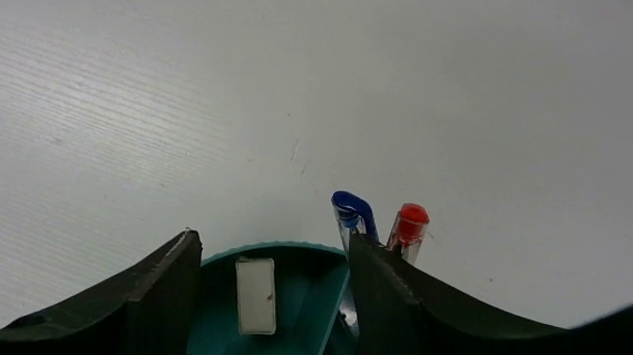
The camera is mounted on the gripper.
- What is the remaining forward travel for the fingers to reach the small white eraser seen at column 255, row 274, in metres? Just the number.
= 0.005
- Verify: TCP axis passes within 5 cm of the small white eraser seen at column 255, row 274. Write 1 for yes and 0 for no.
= 1
